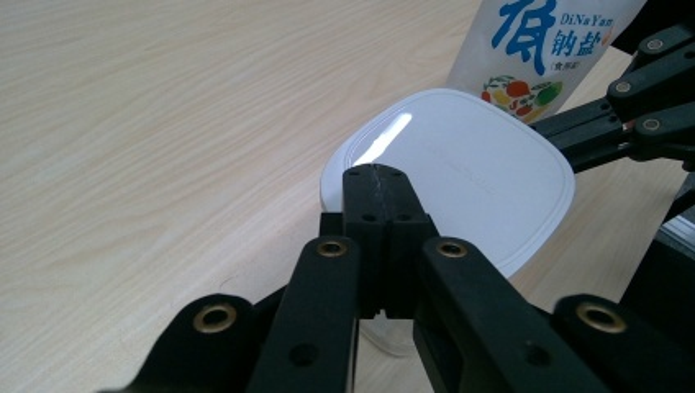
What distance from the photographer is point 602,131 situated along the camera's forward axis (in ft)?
0.530

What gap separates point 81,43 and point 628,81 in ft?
1.420

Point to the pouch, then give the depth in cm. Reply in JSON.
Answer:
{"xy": [549, 45], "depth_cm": 20.7}

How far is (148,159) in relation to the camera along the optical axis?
26.5cm

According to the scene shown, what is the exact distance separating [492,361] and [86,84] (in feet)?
1.235

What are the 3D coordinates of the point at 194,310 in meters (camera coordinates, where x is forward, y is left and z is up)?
(0.062, 0.027, -0.020)

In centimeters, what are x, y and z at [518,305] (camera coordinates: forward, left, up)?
(5.9, -2.8, -1.8)

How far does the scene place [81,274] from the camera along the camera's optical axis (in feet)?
0.694

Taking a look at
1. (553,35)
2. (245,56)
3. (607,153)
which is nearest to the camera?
(607,153)

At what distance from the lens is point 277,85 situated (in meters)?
0.326

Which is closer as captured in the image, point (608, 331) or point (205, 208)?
point (608, 331)

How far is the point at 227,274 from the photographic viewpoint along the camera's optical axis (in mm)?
219

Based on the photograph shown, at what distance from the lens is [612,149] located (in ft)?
0.542

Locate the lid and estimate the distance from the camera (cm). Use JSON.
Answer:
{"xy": [458, 164], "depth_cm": 11.9}

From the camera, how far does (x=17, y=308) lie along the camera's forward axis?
19.7 centimetres

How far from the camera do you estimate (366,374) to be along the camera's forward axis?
0.633ft

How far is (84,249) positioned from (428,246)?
0.765 feet

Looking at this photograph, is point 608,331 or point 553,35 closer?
point 608,331

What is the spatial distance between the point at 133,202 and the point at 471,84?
0.247 m
